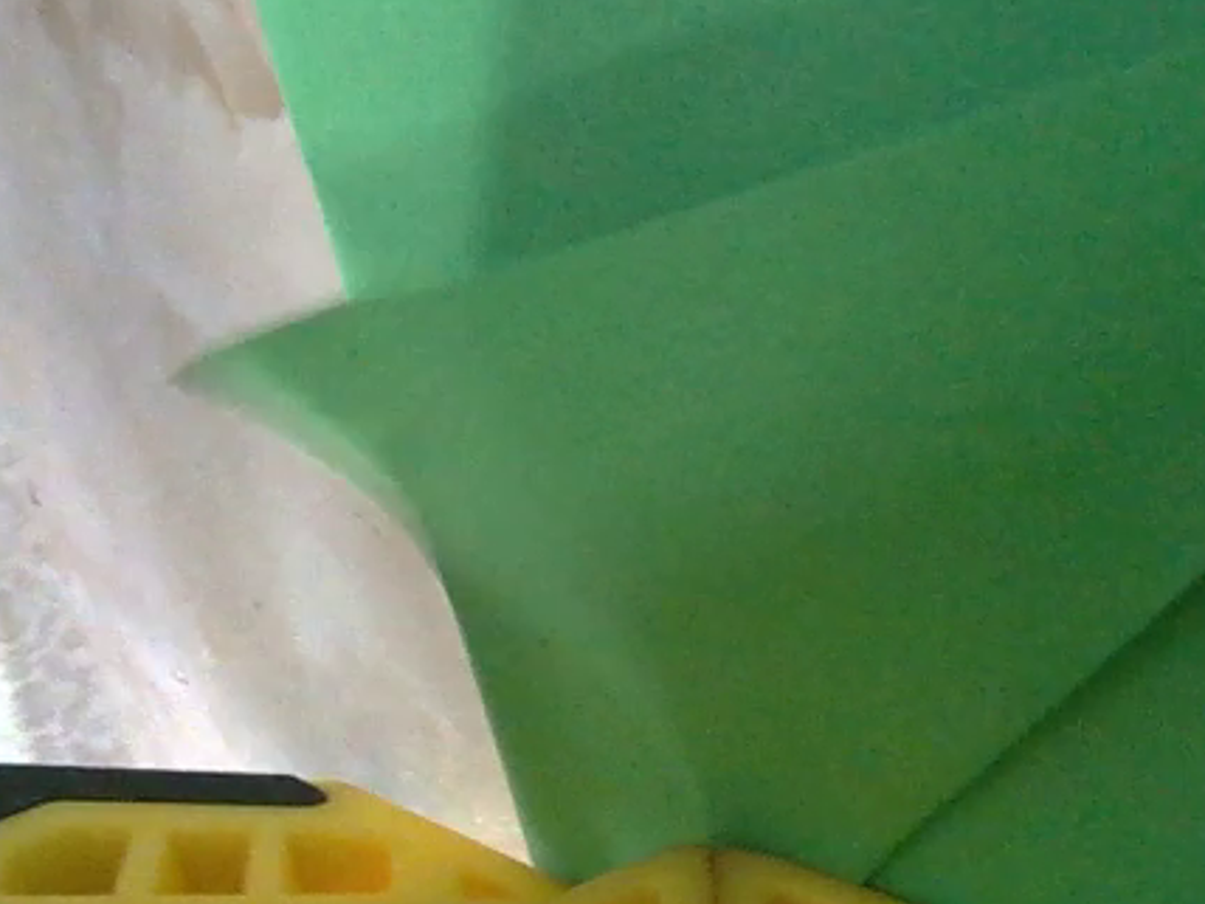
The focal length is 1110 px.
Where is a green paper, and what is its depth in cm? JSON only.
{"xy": [803, 477], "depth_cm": 7.0}
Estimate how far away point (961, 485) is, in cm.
6.3
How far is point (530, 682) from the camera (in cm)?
10.4
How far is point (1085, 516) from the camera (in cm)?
5.9
